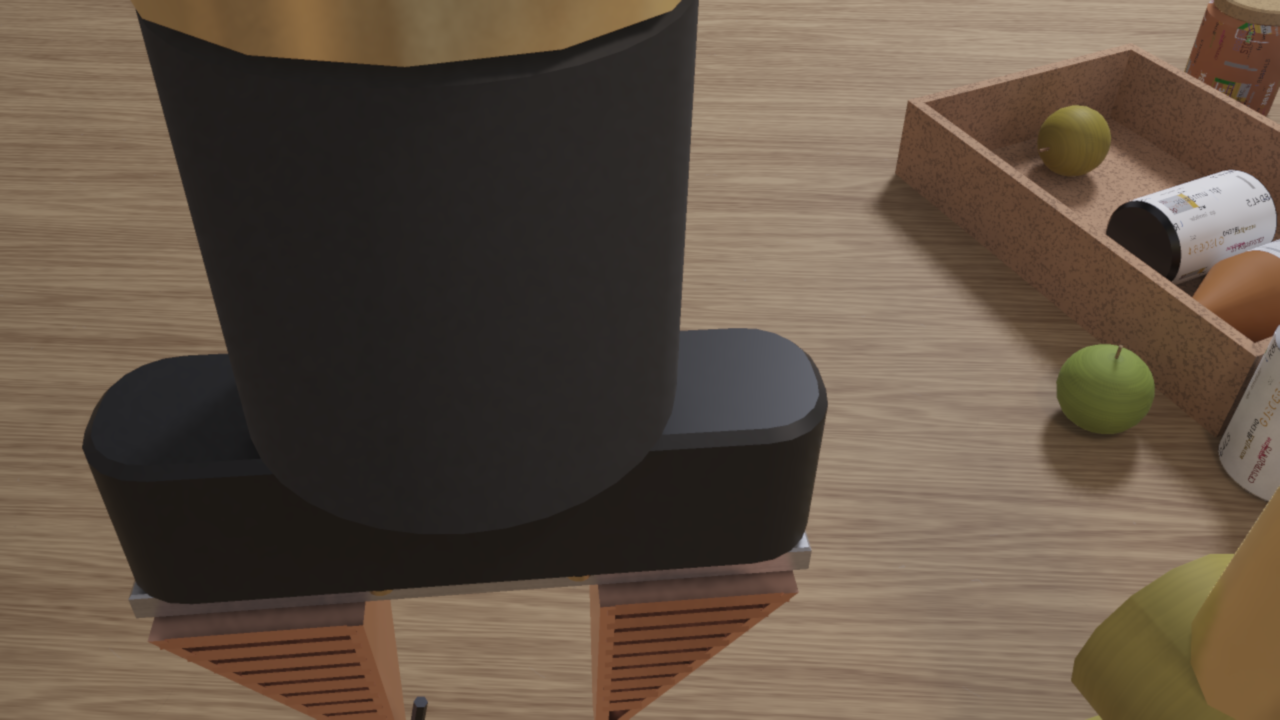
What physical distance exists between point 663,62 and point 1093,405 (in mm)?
681

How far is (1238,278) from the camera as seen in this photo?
0.796 metres

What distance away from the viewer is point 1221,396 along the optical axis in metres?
0.749

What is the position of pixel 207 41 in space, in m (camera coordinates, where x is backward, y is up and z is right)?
(-0.114, 0.033, -0.045)

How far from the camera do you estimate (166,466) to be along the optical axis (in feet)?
0.540

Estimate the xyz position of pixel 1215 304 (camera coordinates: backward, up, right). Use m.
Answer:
(-0.793, 0.040, 0.415)

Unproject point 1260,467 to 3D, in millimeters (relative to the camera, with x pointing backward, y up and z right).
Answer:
(-706, -69, 398)

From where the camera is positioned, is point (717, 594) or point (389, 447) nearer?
point (389, 447)

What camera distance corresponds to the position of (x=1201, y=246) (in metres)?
0.838

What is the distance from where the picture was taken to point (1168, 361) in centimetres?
78.3

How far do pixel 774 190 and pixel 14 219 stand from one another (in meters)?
0.673

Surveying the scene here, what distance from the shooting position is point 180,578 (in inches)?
7.00

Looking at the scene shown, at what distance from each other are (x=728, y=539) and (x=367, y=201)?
0.095 m

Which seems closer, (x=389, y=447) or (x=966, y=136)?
(x=389, y=447)

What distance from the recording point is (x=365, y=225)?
4.73 inches

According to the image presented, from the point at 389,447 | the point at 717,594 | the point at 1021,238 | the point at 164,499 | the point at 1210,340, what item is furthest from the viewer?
the point at 1021,238

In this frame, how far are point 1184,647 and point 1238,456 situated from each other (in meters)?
0.330

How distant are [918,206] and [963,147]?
75mm

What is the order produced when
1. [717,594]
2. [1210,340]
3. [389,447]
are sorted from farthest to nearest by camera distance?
[1210,340], [717,594], [389,447]

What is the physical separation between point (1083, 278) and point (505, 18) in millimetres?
809

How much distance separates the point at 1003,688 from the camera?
617 millimetres

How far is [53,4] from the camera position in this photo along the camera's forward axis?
1302 mm
